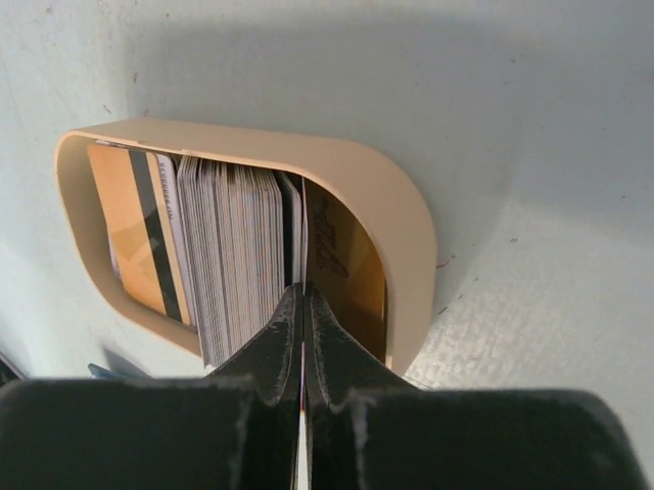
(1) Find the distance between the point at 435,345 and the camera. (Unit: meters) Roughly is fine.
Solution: 0.18
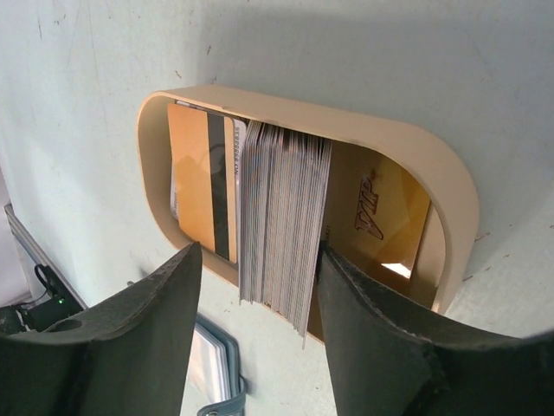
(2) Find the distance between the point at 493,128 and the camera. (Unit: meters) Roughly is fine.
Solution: 0.14
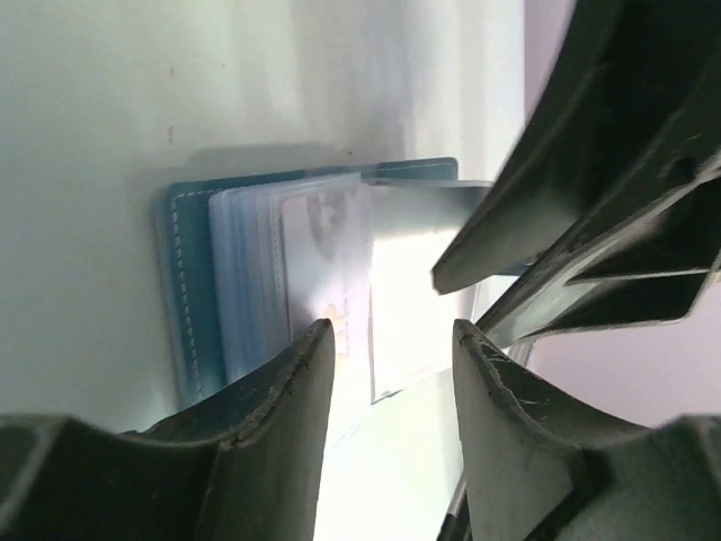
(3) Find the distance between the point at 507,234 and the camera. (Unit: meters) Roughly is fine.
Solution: 0.18
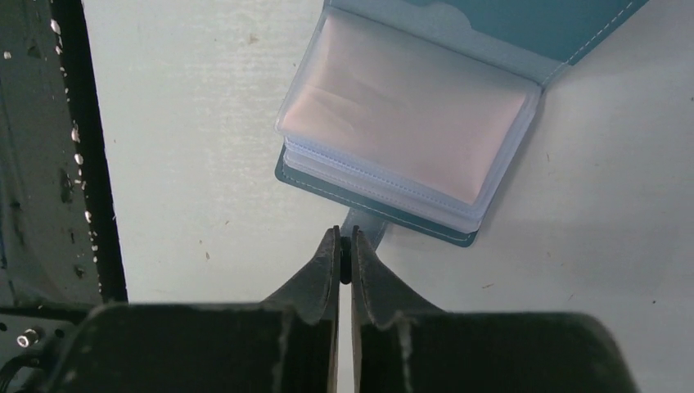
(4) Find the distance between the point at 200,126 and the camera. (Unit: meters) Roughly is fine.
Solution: 0.18
